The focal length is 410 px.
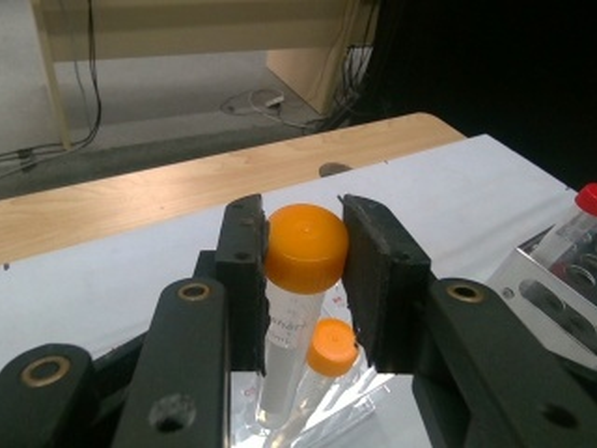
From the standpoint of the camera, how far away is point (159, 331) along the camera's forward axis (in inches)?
2.39

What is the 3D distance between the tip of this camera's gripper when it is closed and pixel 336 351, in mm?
66

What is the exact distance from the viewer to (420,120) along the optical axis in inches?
25.25

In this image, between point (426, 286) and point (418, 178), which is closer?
point (426, 286)

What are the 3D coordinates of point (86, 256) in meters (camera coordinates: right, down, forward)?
(-0.169, 0.026, 0.309)

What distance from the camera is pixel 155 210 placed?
389 millimetres

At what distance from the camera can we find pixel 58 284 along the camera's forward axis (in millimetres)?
286

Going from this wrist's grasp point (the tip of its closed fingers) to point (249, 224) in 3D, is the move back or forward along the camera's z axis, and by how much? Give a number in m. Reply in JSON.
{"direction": "back", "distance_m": 0.020}

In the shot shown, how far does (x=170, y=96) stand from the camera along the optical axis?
1909mm

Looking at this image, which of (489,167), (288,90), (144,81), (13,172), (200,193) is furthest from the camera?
(288,90)

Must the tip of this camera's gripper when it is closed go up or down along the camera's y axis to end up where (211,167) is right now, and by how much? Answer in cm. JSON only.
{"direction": "up", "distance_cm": 6.7}

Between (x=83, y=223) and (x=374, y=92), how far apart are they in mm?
1364

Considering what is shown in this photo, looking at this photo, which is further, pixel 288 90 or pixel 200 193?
pixel 288 90

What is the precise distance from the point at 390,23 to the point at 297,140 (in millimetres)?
1087

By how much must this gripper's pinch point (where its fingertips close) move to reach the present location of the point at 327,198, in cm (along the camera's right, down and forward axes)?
(2.9, -2.8, 30.8)

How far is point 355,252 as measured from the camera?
0.099 m

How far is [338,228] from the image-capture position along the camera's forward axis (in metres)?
0.107

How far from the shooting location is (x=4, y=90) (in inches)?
65.64

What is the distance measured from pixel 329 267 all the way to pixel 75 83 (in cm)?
211.0

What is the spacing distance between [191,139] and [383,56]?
81.1 centimetres

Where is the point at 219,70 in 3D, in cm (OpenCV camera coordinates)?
(-44.1, -85.3, 220.8)

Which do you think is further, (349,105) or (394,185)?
(349,105)

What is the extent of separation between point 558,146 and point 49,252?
3.764 ft

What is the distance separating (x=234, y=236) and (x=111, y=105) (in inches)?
76.09

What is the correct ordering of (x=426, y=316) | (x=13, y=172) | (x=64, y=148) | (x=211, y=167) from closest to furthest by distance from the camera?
(x=426, y=316) < (x=211, y=167) < (x=13, y=172) < (x=64, y=148)

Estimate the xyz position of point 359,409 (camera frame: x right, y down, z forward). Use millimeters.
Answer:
(39, 121, 267)

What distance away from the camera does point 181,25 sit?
1385 millimetres
